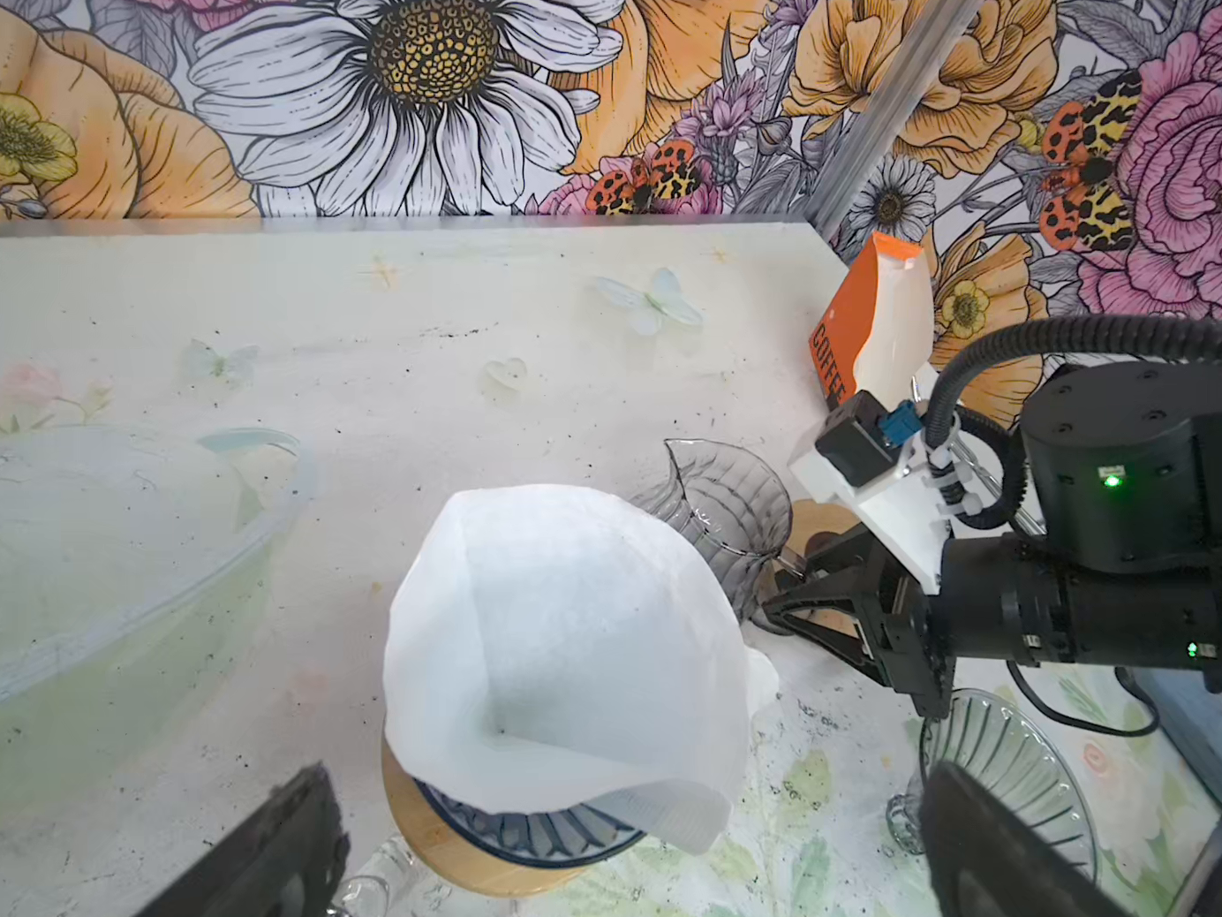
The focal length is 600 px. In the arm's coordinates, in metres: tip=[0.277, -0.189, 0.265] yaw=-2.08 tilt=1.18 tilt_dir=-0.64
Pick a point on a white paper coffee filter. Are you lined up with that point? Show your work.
White paper coffee filter: at (575, 679)
Where the gripper would land, going straight down: (524, 882)
Error right in the picture ≈ 0.018 m
Error up in the picture ≈ 0.063 m
Picture right, in the arm's axes = (cos(yaw), sin(yaw)) = (cos(-2.08), sin(-2.08)) = (-0.487, -0.873)
Picture up, in the arm's axes = (-sin(yaw), cos(yaw)) = (0.873, -0.487)
Move = error right × picture right + error up × picture up = 0.018 × (-0.487, -0.873) + 0.063 × (0.873, -0.487) = (0.046, -0.046) m
Goal = tip + move = (0.277, -0.189) + (0.046, -0.046) = (0.323, -0.235) m
Distance to move = √(0.046² + (-0.046)²) = 0.065 m
Lined up (within 0.02 m)? 0.065 ≥ 0.02, so no
